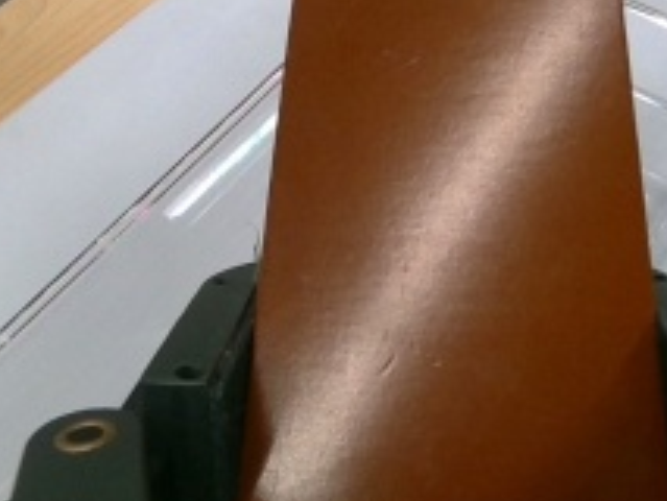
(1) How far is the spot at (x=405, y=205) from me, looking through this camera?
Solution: 8.6 centimetres
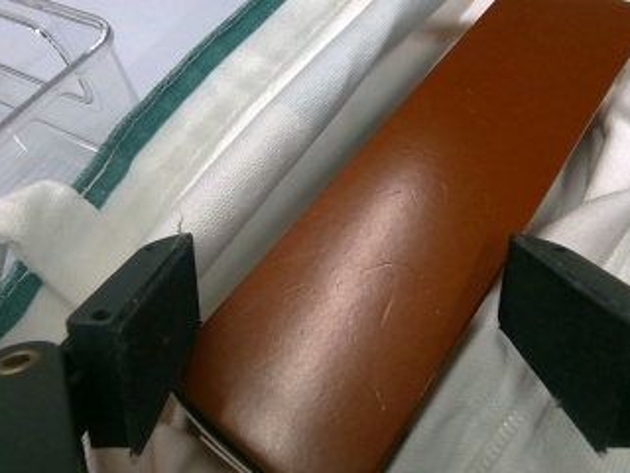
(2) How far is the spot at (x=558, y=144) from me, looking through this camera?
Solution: 12.2 centimetres
